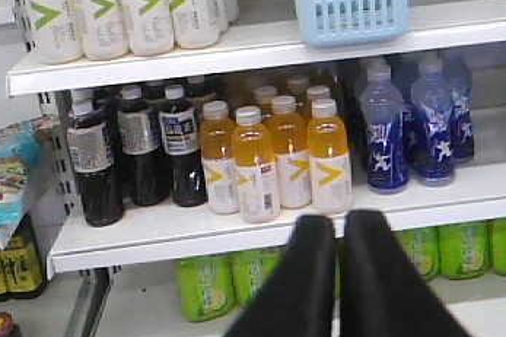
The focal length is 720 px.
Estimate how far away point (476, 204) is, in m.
1.17
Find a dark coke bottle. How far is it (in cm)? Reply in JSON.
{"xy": [143, 153], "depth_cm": 122.0}
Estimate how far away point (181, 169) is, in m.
1.21
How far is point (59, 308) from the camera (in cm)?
141.4
